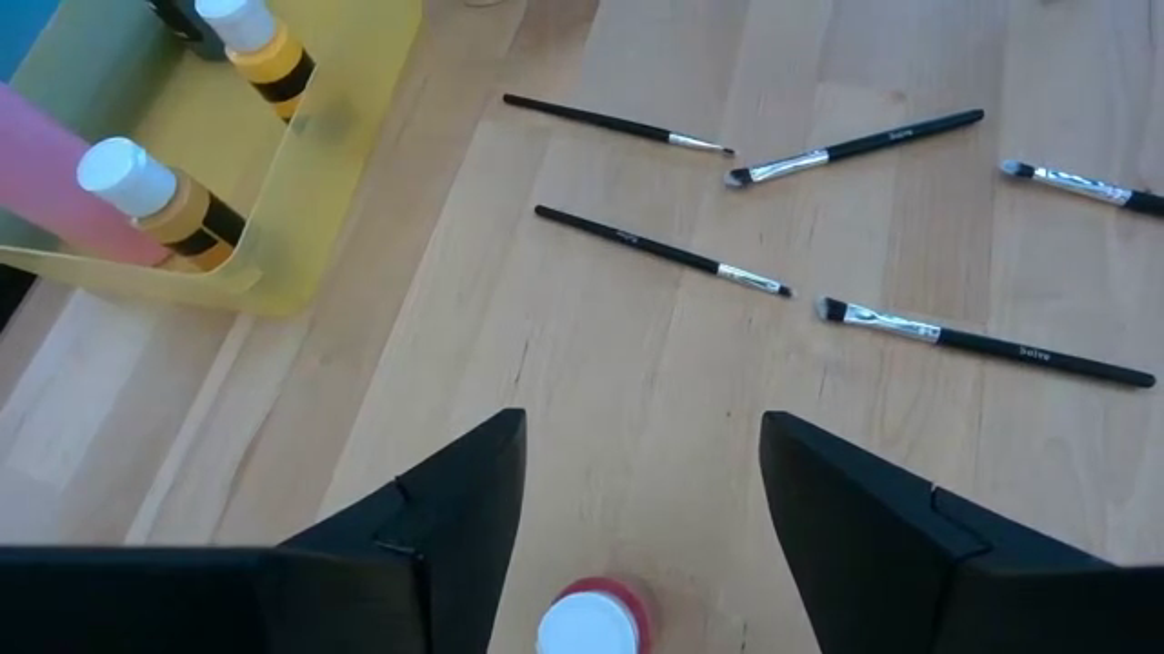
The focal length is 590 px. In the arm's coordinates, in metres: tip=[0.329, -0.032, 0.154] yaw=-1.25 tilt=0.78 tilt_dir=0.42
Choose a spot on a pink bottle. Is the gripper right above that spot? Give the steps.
Pink bottle: pixel (42, 148)
Going straight down, the gripper lands at: (652, 527)
Offset right in the image ≈ -0.272 m
Offset up in the image ≈ 0.164 m
Image right, in the arm's axes = (cos(yaw), sin(yaw)) = (cos(-1.25), sin(-1.25)) = (0.315, -0.949)
Image up, in the arm's axes = (-sin(yaw), cos(yaw)) = (0.949, 0.315)
Move = offset right × image right + offset up × image up = -0.272 × (0.315, -0.949) + 0.164 × (0.949, 0.315) = (0.070, 0.310) m
New position = tip + move = (0.329, -0.032) + (0.070, 0.310) = (0.399, 0.278) m
Length of the move = √(0.070² + 0.310²) = 0.318 m
Lined up (within 0.02 m)? 0.318 ≥ 0.02, so no
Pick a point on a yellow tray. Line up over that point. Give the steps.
Yellow tray: pixel (280, 169)
Going straight down, the gripper lands at: (652, 527)
Offset right in the image ≈ -0.166 m
Offset up in the image ≈ 0.159 m
Image right, in the arm's axes = (cos(yaw), sin(yaw)) = (cos(-1.25), sin(-1.25)) = (0.315, -0.949)
Image up, in the arm's axes = (-sin(yaw), cos(yaw)) = (0.949, 0.315)
Move = offset right × image right + offset up × image up = -0.166 × (0.315, -0.949) + 0.159 × (0.949, 0.315) = (0.099, 0.208) m
New position = tip + move = (0.329, -0.032) + (0.099, 0.208) = (0.428, 0.176) m
Length of the move = √(0.099² + 0.208²) = 0.230 m
Lined up before moving (within 0.02 m)? 0.230 ≥ 0.02, so no
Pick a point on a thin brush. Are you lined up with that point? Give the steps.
Thin brush: pixel (839, 311)
Going straight down, the gripper lands at: (652, 527)
Offset right in the image ≈ 0.093 m
Offset up in the image ≈ 0.095 m
Image right, in the arm's axes = (cos(yaw), sin(yaw)) = (cos(-1.25), sin(-1.25)) = (0.315, -0.949)
Image up, in the arm's axes = (-sin(yaw), cos(yaw)) = (0.949, 0.315)
Move = offset right × image right + offset up × image up = 0.093 × (0.315, -0.949) + 0.095 × (0.949, 0.315) = (0.119, -0.058) m
New position = tip + move = (0.329, -0.032) + (0.119, -0.058) = (0.448, -0.090) m
Length of the move = √(0.119² + (-0.058)²) = 0.132 m
Lined up (within 0.02 m)? 0.132 ≥ 0.02, so no
